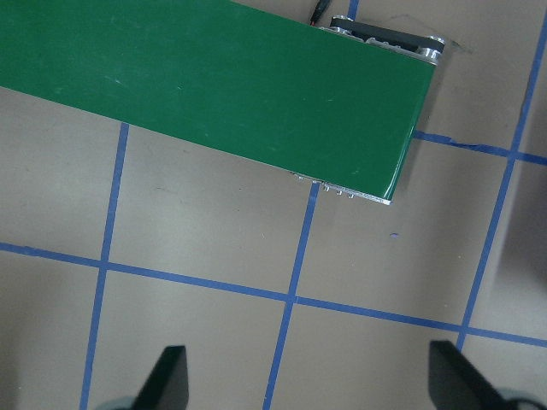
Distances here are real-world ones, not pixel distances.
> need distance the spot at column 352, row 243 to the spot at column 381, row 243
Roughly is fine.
around 4cm
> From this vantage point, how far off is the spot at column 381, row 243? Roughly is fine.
around 51cm
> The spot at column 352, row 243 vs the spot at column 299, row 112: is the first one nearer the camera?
no
